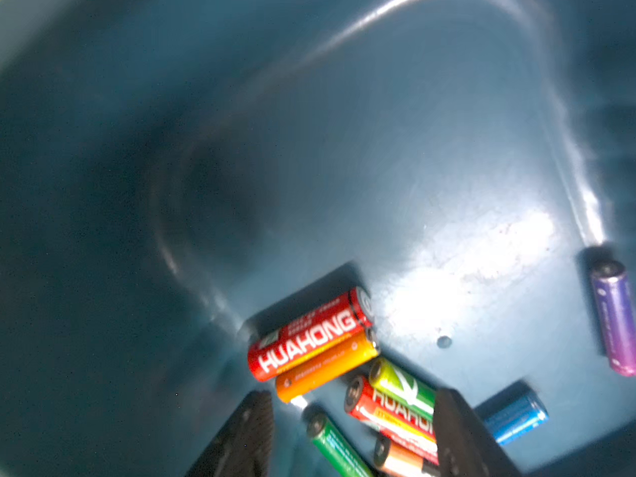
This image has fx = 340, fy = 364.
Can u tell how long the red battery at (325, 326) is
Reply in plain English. About 4.9 cm.
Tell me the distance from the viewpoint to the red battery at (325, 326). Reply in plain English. Around 11.6 cm.
